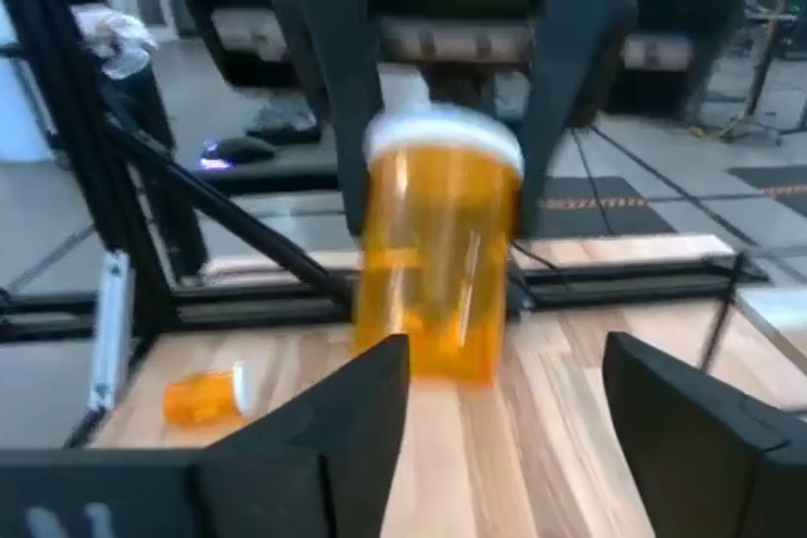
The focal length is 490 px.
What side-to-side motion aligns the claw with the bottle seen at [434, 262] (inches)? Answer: 0.7 left
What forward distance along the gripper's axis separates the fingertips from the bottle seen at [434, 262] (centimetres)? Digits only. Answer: 2.0
